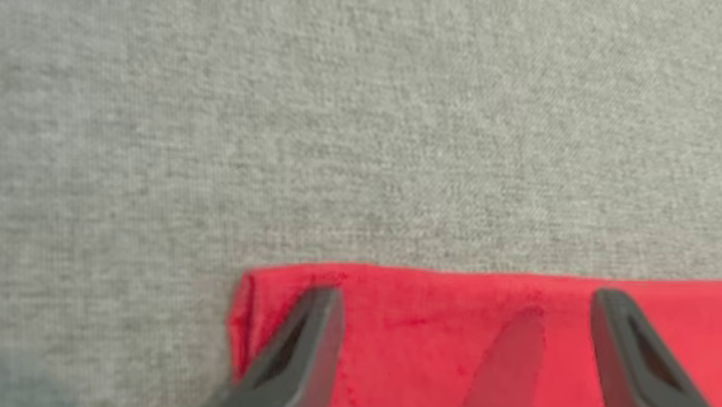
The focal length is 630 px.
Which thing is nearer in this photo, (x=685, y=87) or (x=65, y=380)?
(x=65, y=380)

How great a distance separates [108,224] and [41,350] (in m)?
0.018

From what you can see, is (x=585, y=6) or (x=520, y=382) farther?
(x=585, y=6)

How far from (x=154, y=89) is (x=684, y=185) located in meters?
0.120

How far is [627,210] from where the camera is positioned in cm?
13.3

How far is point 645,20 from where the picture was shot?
0.159m

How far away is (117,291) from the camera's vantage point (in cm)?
8.7

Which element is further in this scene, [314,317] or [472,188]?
[472,188]

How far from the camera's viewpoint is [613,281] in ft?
0.404

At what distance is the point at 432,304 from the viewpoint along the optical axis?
0.107 m

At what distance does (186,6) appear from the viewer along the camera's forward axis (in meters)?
0.104

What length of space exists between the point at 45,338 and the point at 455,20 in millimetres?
92

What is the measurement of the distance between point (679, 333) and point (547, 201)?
0.148 ft

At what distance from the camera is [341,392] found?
9.5 cm

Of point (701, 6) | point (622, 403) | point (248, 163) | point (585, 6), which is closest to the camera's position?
point (622, 403)

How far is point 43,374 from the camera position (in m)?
0.081

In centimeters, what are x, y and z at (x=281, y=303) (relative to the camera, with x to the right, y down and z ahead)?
(-1.2, 1.5, 9.4)

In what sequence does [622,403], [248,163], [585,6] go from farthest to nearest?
[585,6] > [248,163] > [622,403]

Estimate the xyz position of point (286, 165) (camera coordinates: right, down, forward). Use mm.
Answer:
(-11, -6, 103)

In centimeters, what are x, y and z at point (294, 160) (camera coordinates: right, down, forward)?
(-1.0, -0.7, 10.3)

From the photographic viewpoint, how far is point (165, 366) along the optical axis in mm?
86

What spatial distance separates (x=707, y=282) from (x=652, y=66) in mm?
57

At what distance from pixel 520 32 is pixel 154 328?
9.6 cm
